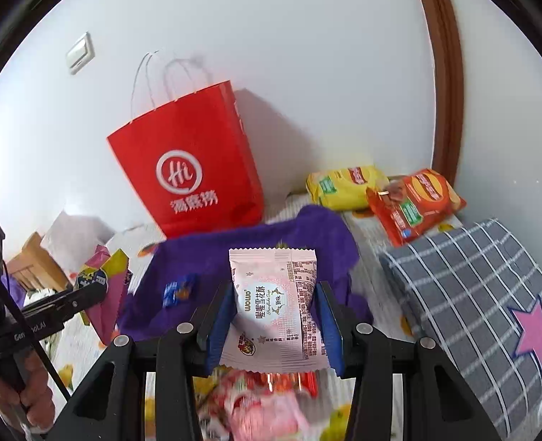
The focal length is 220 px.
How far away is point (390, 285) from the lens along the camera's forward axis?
0.26 metres

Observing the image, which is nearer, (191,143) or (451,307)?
(451,307)

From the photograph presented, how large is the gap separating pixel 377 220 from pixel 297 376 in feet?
0.99

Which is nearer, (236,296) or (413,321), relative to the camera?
(236,296)

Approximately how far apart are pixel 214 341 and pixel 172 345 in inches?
0.67

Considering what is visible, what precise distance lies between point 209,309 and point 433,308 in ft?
0.78

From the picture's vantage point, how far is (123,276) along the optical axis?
0.586 ft

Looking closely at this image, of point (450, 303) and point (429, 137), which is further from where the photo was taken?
point (429, 137)

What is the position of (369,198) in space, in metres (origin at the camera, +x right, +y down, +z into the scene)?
(0.174, -0.041, 0.362)

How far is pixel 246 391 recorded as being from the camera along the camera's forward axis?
17.0cm

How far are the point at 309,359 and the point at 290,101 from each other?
1.408ft

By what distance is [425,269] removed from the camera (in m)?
0.23

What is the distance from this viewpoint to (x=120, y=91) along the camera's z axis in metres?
0.34

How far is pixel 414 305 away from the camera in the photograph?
200mm

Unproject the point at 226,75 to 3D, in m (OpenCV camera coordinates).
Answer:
(-0.087, -0.280, 0.352)

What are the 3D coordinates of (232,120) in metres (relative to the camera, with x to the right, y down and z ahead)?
(-0.061, -0.159, 0.319)

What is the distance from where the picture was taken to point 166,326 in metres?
0.28

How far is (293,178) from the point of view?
1.641 feet

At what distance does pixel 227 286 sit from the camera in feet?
0.36

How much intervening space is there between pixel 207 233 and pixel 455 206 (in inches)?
18.41

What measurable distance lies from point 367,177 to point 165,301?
1.427ft

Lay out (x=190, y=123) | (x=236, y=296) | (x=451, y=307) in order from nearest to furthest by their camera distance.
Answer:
(x=236, y=296) < (x=451, y=307) < (x=190, y=123)

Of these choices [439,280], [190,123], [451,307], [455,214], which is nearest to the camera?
[451,307]
